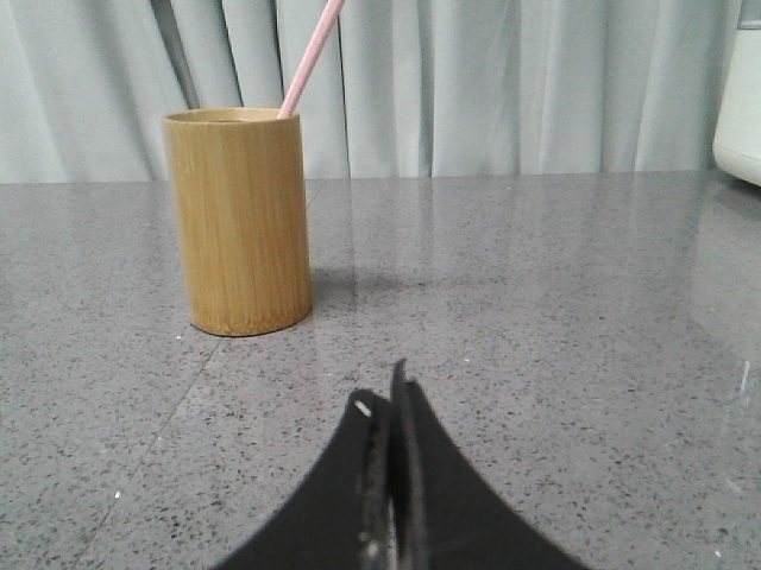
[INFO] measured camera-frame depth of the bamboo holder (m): 0.337
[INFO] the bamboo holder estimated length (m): 0.150
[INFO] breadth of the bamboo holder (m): 0.075
